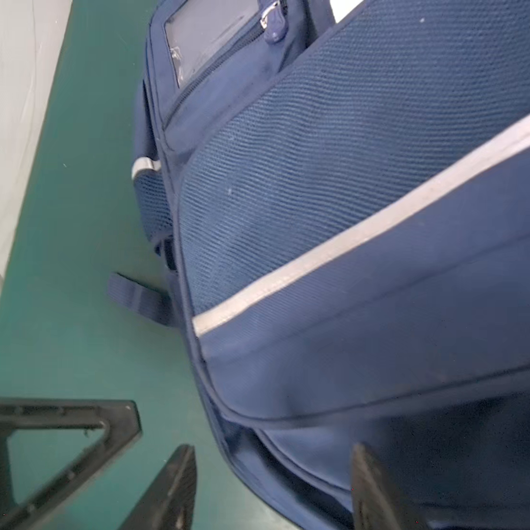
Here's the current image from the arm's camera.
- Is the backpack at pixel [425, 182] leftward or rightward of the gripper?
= right
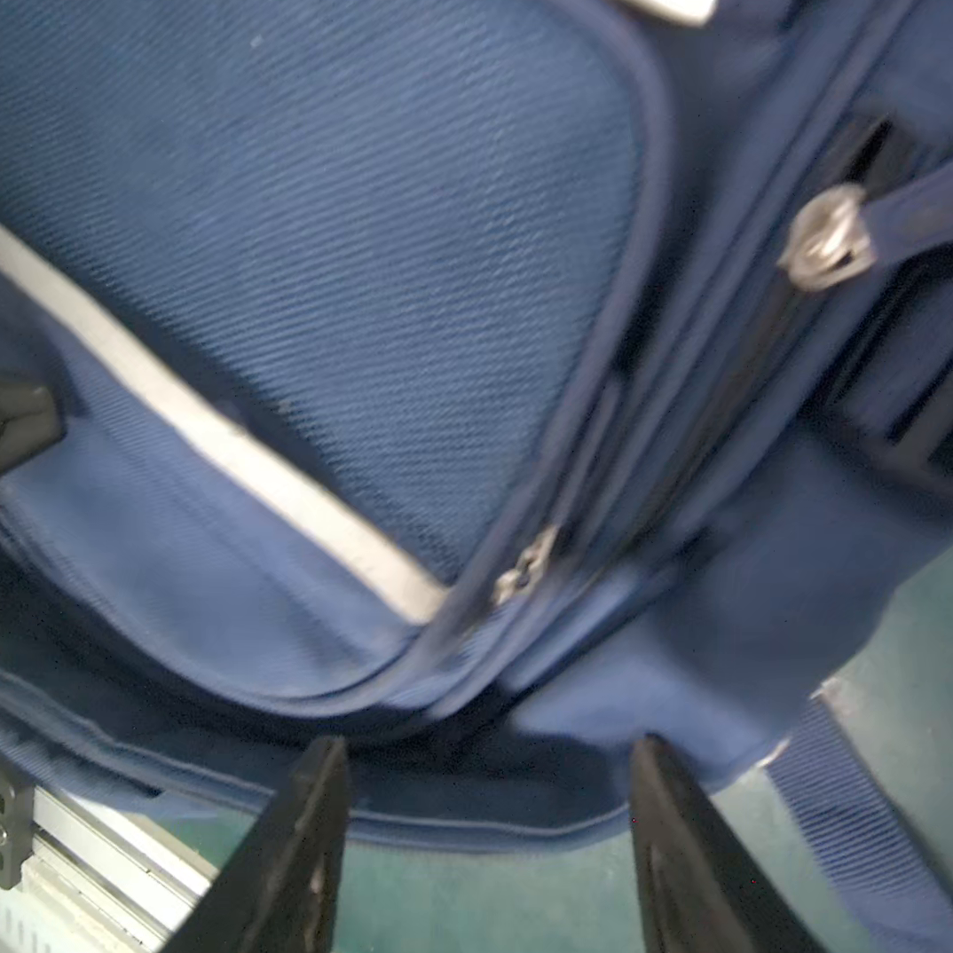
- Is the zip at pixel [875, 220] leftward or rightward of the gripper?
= right
